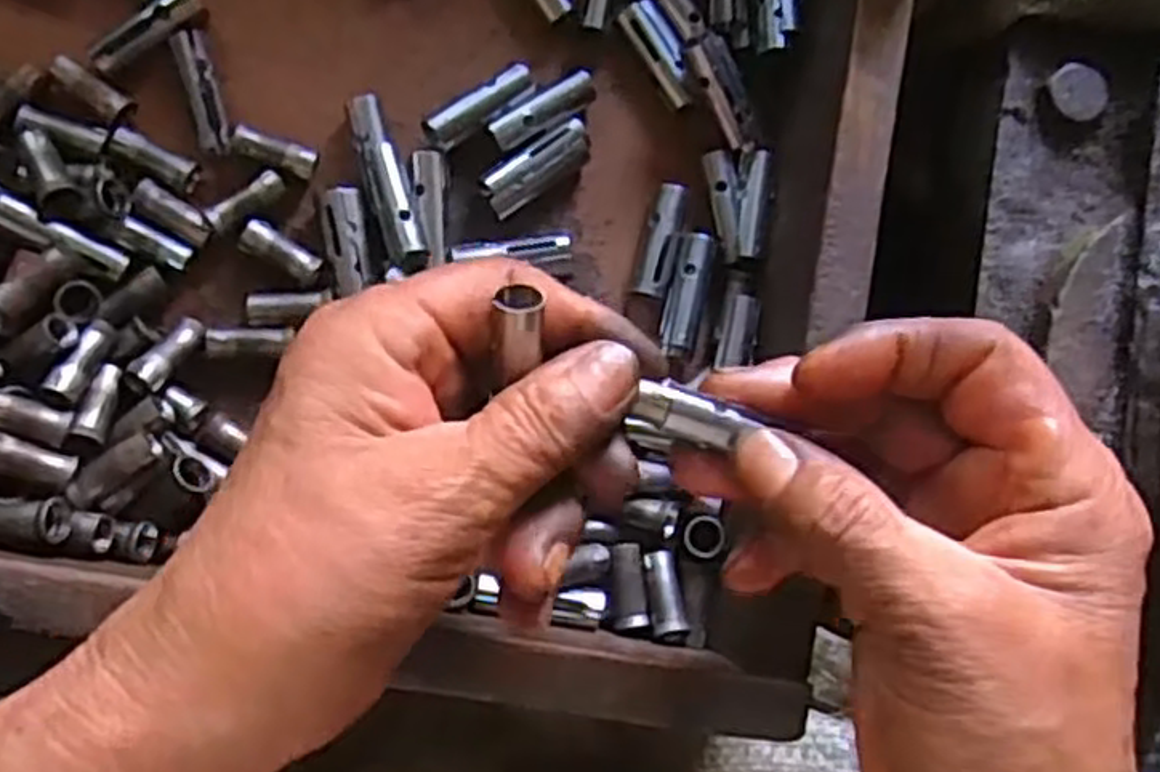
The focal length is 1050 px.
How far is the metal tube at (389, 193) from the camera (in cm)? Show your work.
Edge pixels: (358, 95), (416, 271)
Actual size ≈ 5.6 cm
Apparent size = √((416 - 358)² + (271 - 95)²) = 185 px
Distance = focal length · actual size / apparent size = 1050 · 5.6 / 185 = 31.8 cm
